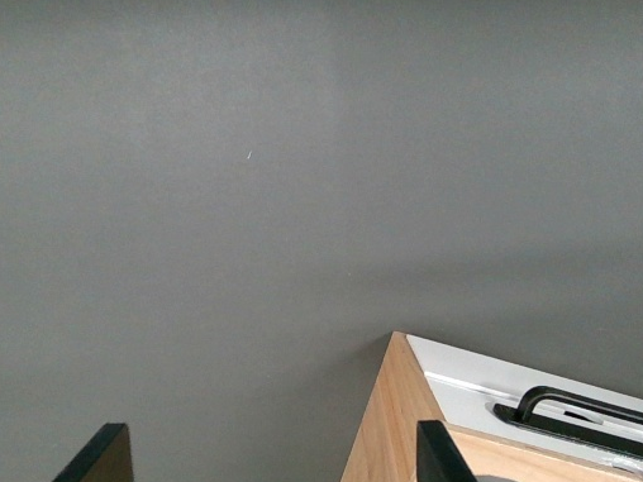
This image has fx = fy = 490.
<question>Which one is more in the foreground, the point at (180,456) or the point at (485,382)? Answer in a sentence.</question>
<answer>Of the two, the point at (180,456) and the point at (485,382), the one nearest the camera is the point at (485,382).</answer>
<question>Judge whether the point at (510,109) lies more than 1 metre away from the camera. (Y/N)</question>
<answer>N</answer>
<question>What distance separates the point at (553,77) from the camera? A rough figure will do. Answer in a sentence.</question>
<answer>The point at (553,77) lies at roughly 0.52 metres from the camera.</answer>
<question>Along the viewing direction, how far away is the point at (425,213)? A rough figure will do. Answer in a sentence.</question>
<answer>The point at (425,213) is at a depth of 0.54 metres.</answer>
